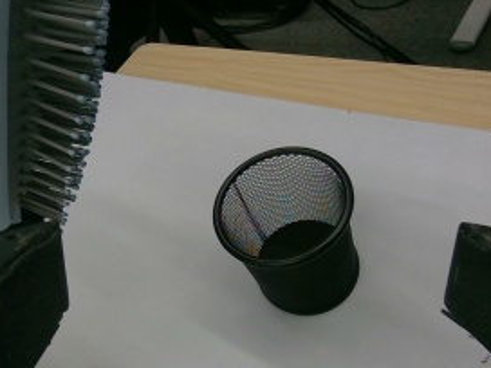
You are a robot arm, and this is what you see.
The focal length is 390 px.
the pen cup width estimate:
8 cm.
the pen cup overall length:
12 cm.
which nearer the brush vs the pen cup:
The brush.
